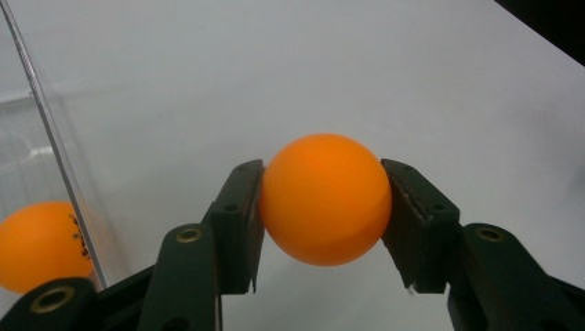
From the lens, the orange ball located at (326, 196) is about 3 inches away.
